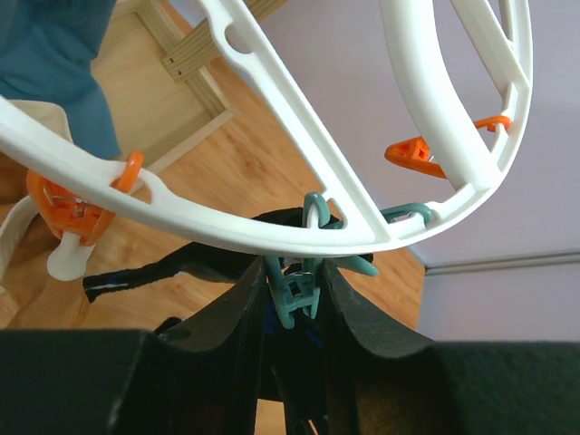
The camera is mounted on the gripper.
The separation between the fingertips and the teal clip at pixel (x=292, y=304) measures 1.5 centimetres.
